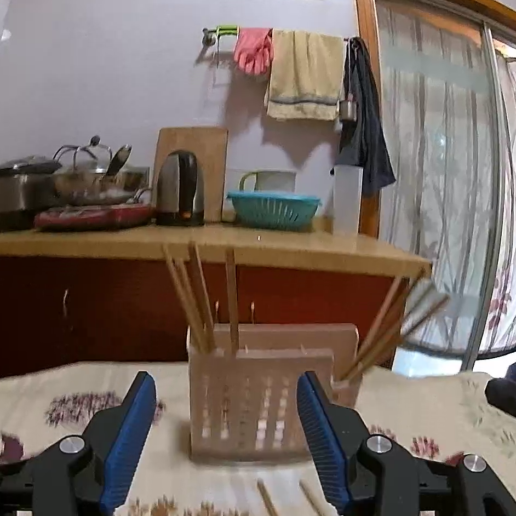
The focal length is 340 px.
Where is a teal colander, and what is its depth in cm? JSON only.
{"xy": [265, 210], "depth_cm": 93.9}
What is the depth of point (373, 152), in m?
0.987
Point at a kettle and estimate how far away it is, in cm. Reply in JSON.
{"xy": [179, 181], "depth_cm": 91.6}
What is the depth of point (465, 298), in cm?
134.6
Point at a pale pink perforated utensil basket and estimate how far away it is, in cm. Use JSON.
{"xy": [244, 396], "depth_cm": 31.5}
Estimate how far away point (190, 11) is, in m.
0.992
